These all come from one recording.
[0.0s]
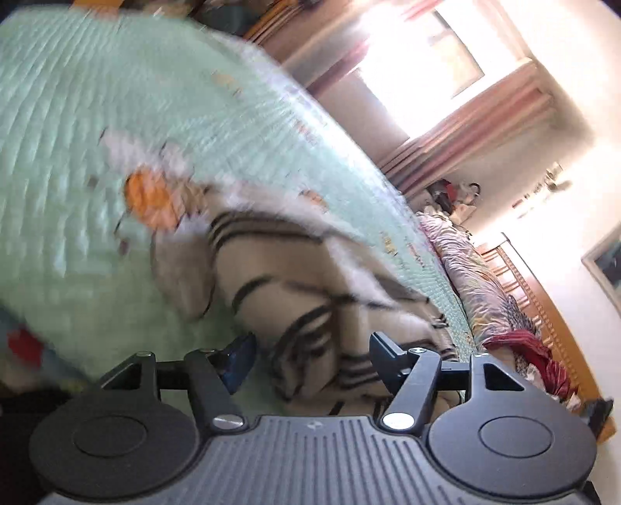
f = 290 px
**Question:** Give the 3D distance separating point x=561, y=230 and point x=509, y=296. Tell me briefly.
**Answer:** approx 107 cm

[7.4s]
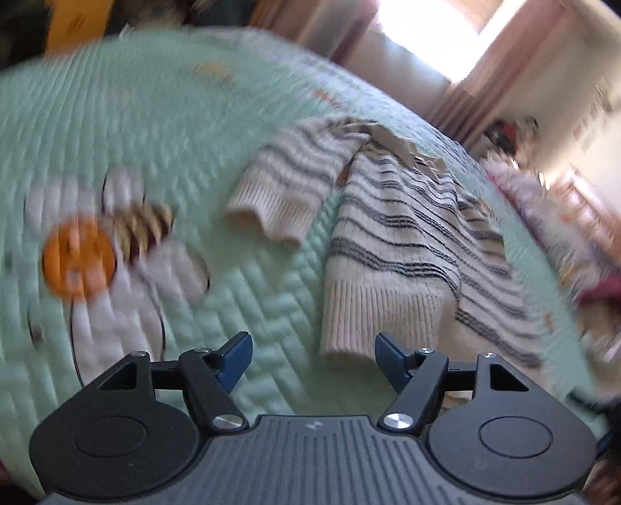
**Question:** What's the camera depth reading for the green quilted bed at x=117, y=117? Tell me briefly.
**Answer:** I'd estimate 22 cm.

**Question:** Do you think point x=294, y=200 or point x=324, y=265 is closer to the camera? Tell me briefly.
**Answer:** Point x=324, y=265 sits closer.

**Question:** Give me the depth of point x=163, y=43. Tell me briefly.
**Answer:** 43 cm from the camera.

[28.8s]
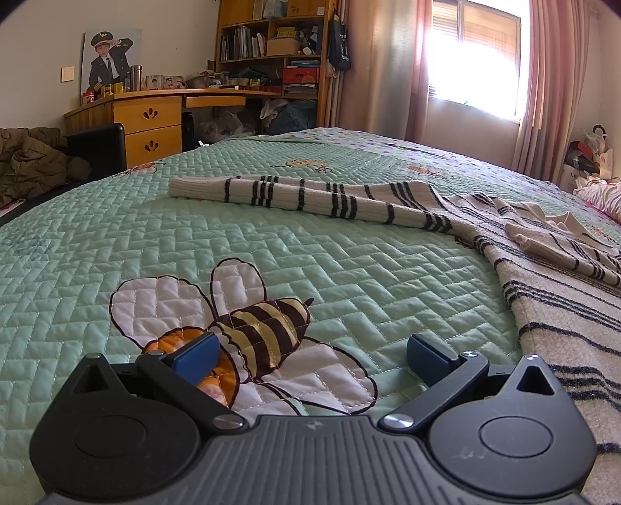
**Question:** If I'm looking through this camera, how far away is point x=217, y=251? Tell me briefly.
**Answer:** 24 cm.

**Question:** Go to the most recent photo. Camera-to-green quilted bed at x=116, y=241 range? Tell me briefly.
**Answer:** Roughly 24 cm.

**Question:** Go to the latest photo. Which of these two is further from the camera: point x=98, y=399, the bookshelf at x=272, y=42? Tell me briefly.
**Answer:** Looks like the bookshelf at x=272, y=42.

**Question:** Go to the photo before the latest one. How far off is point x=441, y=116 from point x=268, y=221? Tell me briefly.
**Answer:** Approximately 246 cm.

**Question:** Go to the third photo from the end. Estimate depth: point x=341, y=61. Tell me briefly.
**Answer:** It's about 187 cm away.

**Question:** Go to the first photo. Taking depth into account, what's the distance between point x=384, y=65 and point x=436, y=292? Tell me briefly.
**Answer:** Close to 227 cm.

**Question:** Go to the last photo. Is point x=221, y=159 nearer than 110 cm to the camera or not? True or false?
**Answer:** true

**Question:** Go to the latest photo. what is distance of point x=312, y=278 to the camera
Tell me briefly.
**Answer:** Approximately 21 cm.

